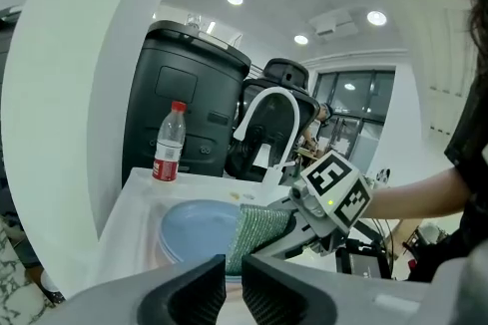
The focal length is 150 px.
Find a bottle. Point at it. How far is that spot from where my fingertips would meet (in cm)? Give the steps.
Where the fingertips would meet: pixel (246, 252), depth: about 11.0 cm
Bottle: pixel (172, 130), depth: about 32.2 cm
Forward = object depth - fingertip depth = 32.2 - 11.0 = 21.2 cm
Right of the fingertips: about -15.5 cm
Down from the fingertips: about -17.6 cm
Distance = sqrt(forward^2 + right^2 + down^2) = sqrt(21.2^2 + (-15.5)^2 + (-17.6)^2) = 31.6 cm
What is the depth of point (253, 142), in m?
1.015
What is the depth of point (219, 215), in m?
0.388
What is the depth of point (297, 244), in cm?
18.5
